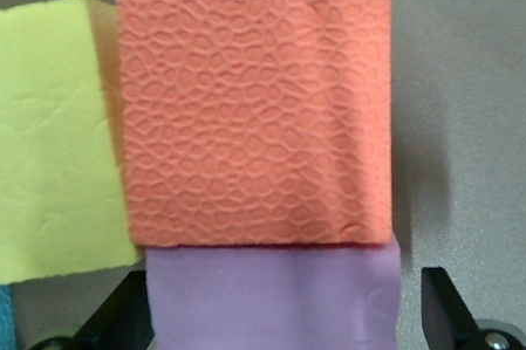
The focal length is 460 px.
(1) When the gripper slides sideways to push the yellow block at x=33, y=190, which side of the gripper trails, right or left, from the camera's view?
A. left B. right
Solution: B. right
(2) Treating the image as a 2D array with row 0 at the bottom, is the orange block at x=254, y=79 in a lower-numbered row than the yellow block at x=33, y=190?
A. yes B. no
Solution: B. no
(3) To make the orange block at x=254, y=79's bounding box enclose the yellow block at x=33, y=190 as well, do you extend it on the right or left side?
A. left B. right
Solution: A. left
(4) If you index the photo as a matrix with rows counted from the top, does the yellow block at x=33, y=190 sit in a later row than the orange block at x=254, y=79?
A. no B. yes
Solution: B. yes
